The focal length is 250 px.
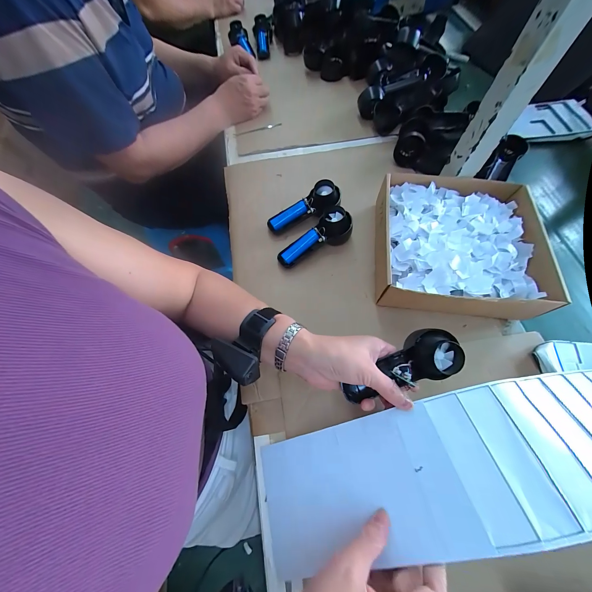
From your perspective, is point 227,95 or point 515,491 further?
point 227,95

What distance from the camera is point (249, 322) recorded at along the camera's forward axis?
0.310m

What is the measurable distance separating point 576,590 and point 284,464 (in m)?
0.342

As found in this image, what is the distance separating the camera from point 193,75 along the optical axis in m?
0.752

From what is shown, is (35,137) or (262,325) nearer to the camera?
(262,325)

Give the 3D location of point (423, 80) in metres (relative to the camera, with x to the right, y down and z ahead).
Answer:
(0.294, -0.497, 0.573)

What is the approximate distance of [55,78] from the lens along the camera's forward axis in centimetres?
40.1

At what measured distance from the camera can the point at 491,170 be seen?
54.0 cm

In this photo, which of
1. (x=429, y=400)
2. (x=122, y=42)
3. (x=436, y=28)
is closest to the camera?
(x=429, y=400)

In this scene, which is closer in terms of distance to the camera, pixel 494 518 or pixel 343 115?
pixel 494 518

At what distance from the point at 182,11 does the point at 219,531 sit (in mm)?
1450

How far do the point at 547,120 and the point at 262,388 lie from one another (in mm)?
929

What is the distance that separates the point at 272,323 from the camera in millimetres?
309

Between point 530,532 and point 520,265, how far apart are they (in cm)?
33.6

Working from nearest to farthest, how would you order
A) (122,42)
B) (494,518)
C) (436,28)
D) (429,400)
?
1. (494,518)
2. (429,400)
3. (122,42)
4. (436,28)

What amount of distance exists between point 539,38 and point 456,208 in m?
0.202

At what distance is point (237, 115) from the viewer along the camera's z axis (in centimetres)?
62.6

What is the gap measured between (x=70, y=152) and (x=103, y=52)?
8.15 inches

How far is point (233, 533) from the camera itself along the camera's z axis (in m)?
0.416

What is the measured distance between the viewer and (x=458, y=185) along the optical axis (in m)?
0.451

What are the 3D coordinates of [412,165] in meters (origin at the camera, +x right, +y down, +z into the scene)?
(0.259, -0.292, 0.554)

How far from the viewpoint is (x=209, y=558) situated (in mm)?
875

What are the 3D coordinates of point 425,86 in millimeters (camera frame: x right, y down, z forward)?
(295, -479, 567)
